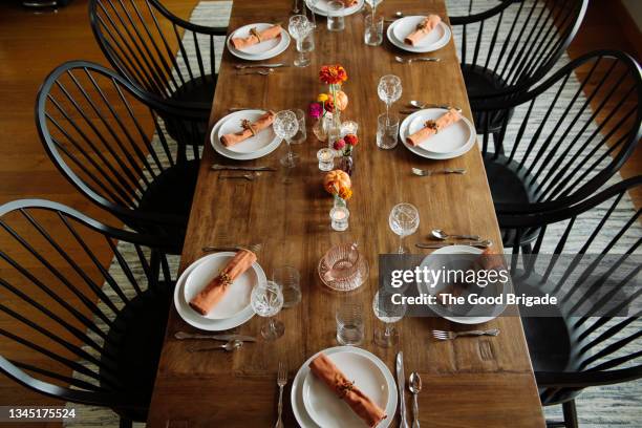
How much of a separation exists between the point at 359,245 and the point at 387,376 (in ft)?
1.29

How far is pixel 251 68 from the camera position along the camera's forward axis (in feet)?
6.77

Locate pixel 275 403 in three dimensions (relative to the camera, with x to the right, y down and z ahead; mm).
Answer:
(-105, 436, 1210)

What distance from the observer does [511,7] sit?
3.71m

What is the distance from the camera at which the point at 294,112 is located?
1781 millimetres

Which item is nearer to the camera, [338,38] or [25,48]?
[338,38]

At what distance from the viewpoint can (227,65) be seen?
2.08 metres

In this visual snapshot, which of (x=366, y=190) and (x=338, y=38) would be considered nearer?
(x=366, y=190)

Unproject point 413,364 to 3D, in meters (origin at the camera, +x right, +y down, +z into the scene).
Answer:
(0.22, 0.36, 1.26)

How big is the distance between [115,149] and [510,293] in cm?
246

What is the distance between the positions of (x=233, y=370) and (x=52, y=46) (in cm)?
351

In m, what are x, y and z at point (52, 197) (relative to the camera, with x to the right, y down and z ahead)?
(-1.45, -0.09, 2.84)

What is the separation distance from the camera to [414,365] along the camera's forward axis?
1.25 m

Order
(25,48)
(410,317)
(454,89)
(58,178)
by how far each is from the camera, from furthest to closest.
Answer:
(25,48), (58,178), (454,89), (410,317)

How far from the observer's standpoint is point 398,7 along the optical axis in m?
2.30

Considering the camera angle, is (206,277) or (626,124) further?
(626,124)

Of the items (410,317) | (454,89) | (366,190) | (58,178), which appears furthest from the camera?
(58,178)

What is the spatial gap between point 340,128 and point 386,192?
11.7 inches

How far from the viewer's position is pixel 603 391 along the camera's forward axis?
2.04 meters

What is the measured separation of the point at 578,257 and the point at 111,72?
5.59ft

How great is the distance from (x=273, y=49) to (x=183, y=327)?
1226 millimetres

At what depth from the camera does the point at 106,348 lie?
163 centimetres

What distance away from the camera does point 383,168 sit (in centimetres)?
169
